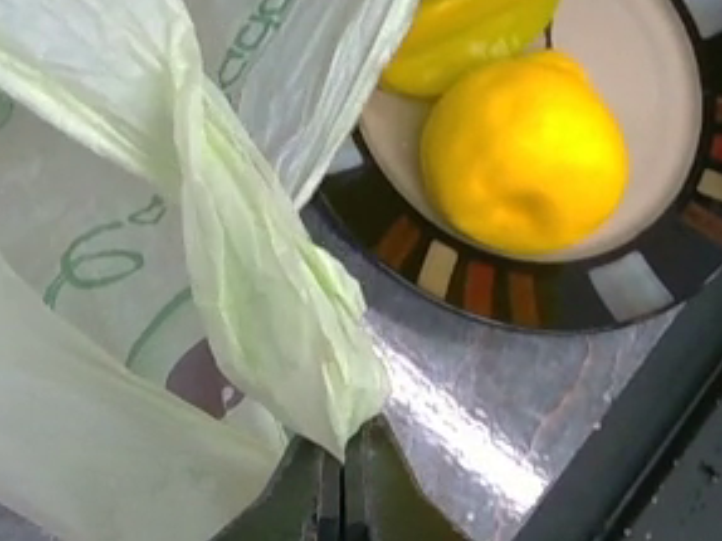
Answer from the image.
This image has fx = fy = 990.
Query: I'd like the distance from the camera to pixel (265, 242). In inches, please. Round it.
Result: The depth is 5 in.
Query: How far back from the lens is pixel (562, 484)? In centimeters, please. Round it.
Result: Around 40 cm.
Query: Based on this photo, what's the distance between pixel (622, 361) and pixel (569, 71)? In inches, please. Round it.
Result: roughly 5 in
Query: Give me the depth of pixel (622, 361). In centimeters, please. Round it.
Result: 42 cm from the camera.
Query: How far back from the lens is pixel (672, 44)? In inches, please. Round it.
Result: Pixel (672, 44) sits about 17 in away.
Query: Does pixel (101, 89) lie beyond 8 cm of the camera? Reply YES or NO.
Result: YES
